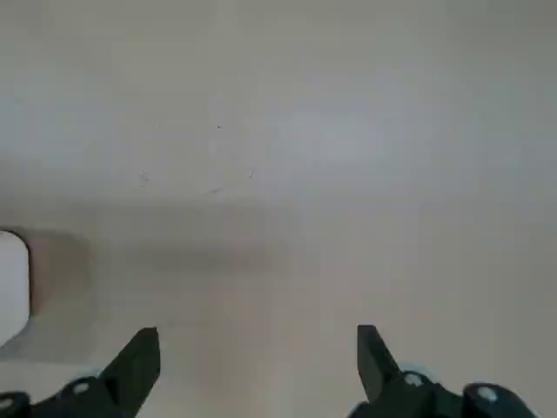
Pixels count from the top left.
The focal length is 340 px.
[request] What's the distance from my viewpoint to point (209, 333)? A rough figure will do.
[reply] 62 centimeters
[request] Out of point (408, 380) and point (263, 325), which is closer in?
[reply] point (408, 380)
[request] What's the 3D distance point (408, 380) to point (177, 292)? A rough figure will do.
[reply] 57 centimeters
[request] How far back from the lens is point (169, 320)? A rough figure will do.
[reply] 61 centimeters
[request] How far off is point (241, 305) from whoever took this picture? A rough figure will do.
[reply] 61 centimeters
[request] Please estimate how far point (241, 305) lies from point (209, 333). A rough figure will do.
[reply] 8 centimeters
[request] depth from camera for point (351, 228)
A rough figure will do.
[reply] 59 centimeters
